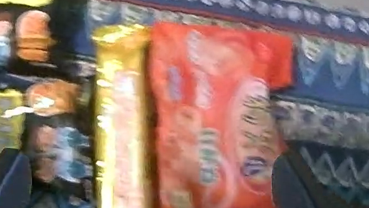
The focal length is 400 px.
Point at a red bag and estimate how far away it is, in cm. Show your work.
Location: (213, 136)
Endpoints: (155, 134), (282, 140)
Size in pixels = √((282 - 155)² + (140 - 134)²) = 127 px
True size ≈ 8.2 cm
Distance = focal length · true size / size in pixels = 400 · 8.2 / 127 = 25.8 cm
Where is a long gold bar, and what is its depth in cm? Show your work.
Location: (126, 187)
Endpoints: (95, 186), (156, 185)
Size in pixels = √((156 - 95)² + (186 - 185)²) = 61 px
True size ≈ 3.8 cm
Distance = focal length · true size / size in pixels = 400 · 3.8 / 61 = 24.9 cm
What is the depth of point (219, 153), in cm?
23.5
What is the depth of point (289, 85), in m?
0.279
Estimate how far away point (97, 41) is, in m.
0.296
